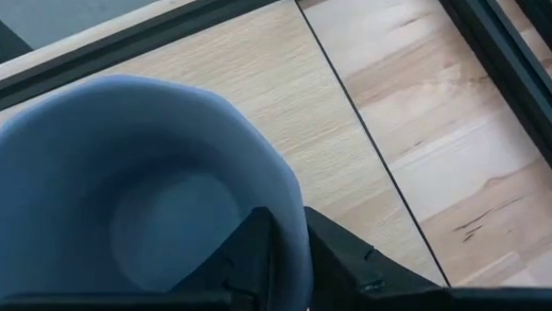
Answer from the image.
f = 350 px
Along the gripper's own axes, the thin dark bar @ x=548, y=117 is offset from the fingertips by 18.8 cm to the right, 0.3 cm up and 12.7 cm forward.
